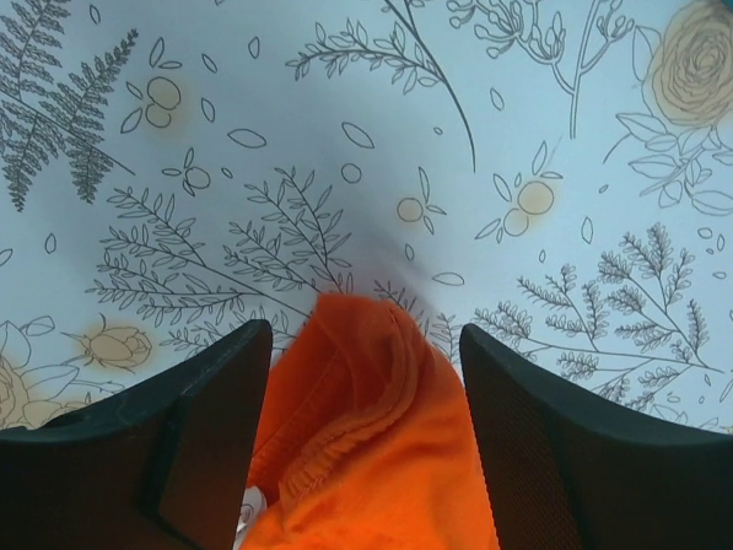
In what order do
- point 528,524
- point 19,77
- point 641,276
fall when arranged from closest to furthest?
point 528,524 → point 19,77 → point 641,276

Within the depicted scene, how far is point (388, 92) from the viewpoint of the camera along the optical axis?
13.8 centimetres

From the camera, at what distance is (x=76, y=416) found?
76 mm

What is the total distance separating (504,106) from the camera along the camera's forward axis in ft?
0.473

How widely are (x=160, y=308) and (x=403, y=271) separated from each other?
0.265 feet

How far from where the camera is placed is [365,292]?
0.538ft

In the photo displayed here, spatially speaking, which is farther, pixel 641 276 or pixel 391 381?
pixel 641 276

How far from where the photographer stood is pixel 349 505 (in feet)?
0.521

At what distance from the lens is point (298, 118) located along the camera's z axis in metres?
0.137

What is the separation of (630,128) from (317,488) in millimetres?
152

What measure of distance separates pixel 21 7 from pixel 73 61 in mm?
15

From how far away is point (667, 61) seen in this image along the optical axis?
0.476 ft

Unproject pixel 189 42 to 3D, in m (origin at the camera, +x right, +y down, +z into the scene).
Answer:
(-0.047, -0.061, 0.126)

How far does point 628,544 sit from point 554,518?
0.055ft

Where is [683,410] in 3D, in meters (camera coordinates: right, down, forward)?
(0.140, 0.060, 0.211)

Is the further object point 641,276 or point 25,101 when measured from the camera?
point 641,276

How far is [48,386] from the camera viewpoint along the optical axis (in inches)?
6.38

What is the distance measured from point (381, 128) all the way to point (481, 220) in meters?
0.045

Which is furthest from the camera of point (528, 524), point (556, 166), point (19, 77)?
point (556, 166)

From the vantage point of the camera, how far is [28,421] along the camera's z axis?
0.167 meters

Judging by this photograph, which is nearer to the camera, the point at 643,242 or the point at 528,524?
the point at 528,524

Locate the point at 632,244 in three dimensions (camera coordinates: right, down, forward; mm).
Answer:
(95, -11, 171)

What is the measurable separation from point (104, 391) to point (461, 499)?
0.130 meters
